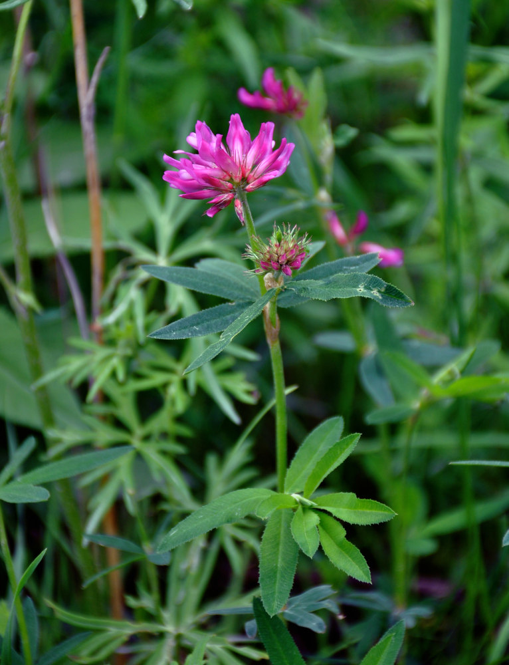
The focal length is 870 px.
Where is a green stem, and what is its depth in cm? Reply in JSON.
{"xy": [274, 355], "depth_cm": 22.5}
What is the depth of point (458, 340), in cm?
31.8
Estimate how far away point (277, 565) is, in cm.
21.6
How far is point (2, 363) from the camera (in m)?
0.339
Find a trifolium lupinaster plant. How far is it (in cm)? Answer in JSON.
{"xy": [244, 304], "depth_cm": 22.9}
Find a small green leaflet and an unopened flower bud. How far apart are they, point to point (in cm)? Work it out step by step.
Small green leaflet: at (351, 288), depth ≈ 20.7 cm
Unopened flower bud: at (279, 251), depth ≈ 20.9 cm
Difference across the image ≈ 1.9 cm
Depth difference = 20.9 − 20.7 = 0.2 cm
Total distance = √(difference across the image² + depth difference²) = √(1.9² + 0.2²) = 1.9 cm
